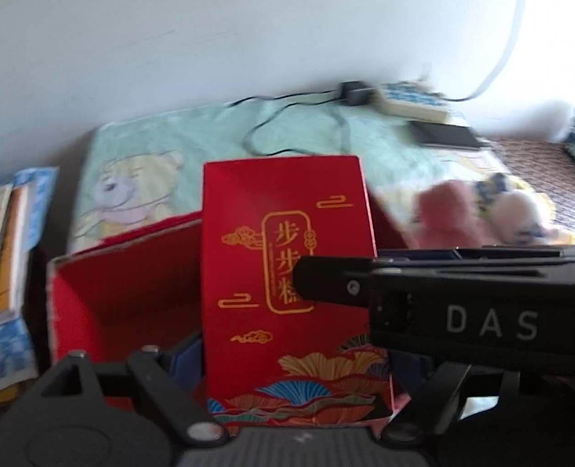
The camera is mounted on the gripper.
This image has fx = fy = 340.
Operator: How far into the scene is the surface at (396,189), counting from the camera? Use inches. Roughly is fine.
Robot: 19 inches
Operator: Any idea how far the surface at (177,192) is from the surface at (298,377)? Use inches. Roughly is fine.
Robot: 15 inches
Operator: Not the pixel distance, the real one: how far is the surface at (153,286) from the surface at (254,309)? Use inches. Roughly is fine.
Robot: 8 inches
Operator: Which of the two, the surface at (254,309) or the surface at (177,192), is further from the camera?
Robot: the surface at (177,192)
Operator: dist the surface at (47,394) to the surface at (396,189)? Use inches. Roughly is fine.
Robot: 20 inches
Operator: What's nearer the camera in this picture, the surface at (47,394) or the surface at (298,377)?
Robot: the surface at (47,394)
